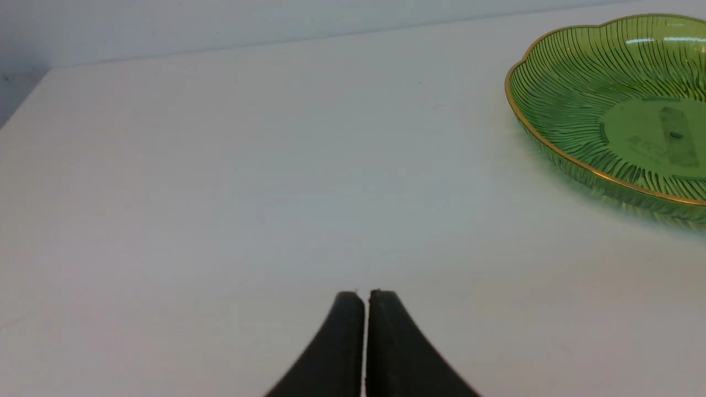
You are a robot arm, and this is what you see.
The real-world distance between the smooth white tabletop at (x=166, y=166) and the spot at pixel (x=663, y=71) is approximately 0.45 m.
Between the smooth white tabletop at (x=166, y=166) and the spot at pixel (x=316, y=347), the one that comes first in depth is the spot at pixel (x=316, y=347).
In this image, the depth of the spot at pixel (x=122, y=47) is roughly 0.61 m.
The spot at pixel (x=400, y=358) lies at roughly 0.08 m from the camera.
In the depth comparison of the spot at pixel (x=663, y=71) and the spot at pixel (x=529, y=379), the closer one is the spot at pixel (x=529, y=379).
The distance from the camera to the spot at pixel (x=333, y=101) is 0.51 m.
The spot at pixel (x=247, y=134) has a depth from the camera of 0.47 m.
